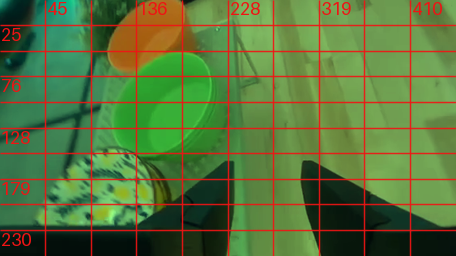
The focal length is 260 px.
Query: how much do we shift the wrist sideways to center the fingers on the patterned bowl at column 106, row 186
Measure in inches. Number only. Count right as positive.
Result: -5.4
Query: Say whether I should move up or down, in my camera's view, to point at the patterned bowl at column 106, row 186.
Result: down
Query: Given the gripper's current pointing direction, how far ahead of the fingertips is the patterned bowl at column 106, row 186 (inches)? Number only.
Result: 4.2
